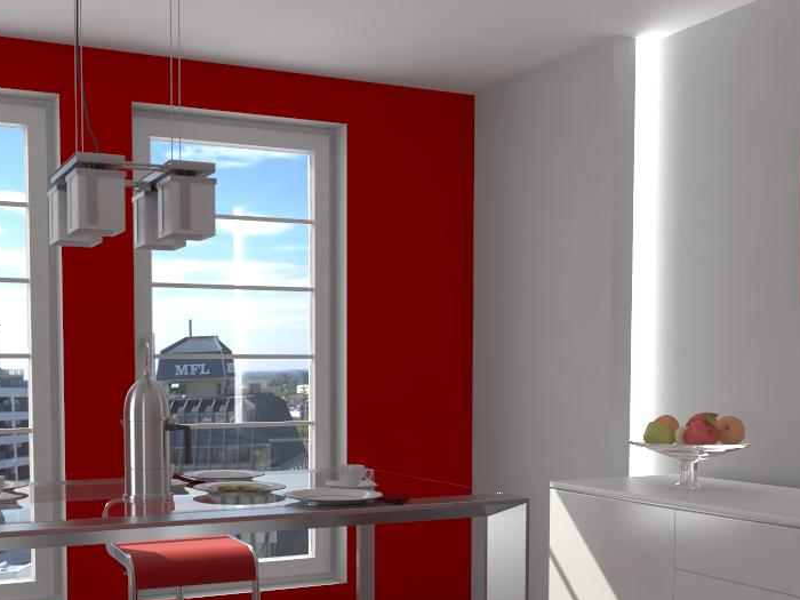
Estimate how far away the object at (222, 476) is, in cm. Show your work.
Opposite edges: (181, 476), (260, 476)
Physical size ≈ 20.9 cm
Apparent size = 260 − 181 = 79 px
Focal length ≈ 1010 px
Distance from the camera = focal length × physical size ÷ apparent size = 1010 × 20.9 ÷ 79 = 267.2 cm
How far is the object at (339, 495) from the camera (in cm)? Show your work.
Opposite edges: (285, 495), (382, 495)
Physical size ≈ 21.1 cm
Apparent size = 382 − 285 = 97 px
Distance from the camera = focal length × physical size ÷ apparent size = 1010 × 21.1 ÷ 97 = 219.7 cm
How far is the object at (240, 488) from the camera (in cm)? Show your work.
Opposite edges: (195, 489), (285, 485)
Physical size ≈ 20.9 cm
Apparent size = √((285 − 195)² + (489 − 485)²) = 90 px
Distance from the camera = focal length × physical size ÷ apparent size = 1010 × 20.9 ÷ 90 = 234.5 cm
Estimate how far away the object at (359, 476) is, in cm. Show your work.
Opposite edges: (339, 472), (374, 474)
Physical size ≈ 8.4 cm
Apparent size = √((374 − 339)² + (474 − 472)²) = 35 px
Distance from the camera = focal length × physical size ÷ apparent size = 1010 × 8.4 ÷ 35 = 242.4 cm
